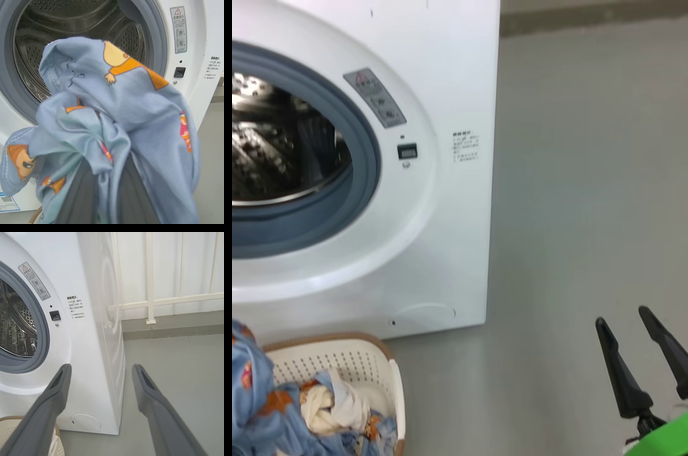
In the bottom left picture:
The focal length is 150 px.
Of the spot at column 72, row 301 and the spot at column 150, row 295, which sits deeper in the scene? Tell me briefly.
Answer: The spot at column 150, row 295, it's more distant.
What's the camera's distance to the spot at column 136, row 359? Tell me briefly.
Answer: It's about 36.7 inches away.
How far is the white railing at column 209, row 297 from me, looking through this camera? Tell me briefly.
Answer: About 40.8 inches.
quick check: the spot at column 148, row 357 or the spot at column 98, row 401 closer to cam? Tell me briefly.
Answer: The spot at column 98, row 401, I think.
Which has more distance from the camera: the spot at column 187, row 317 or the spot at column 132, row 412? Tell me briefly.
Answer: Looks like the spot at column 187, row 317.
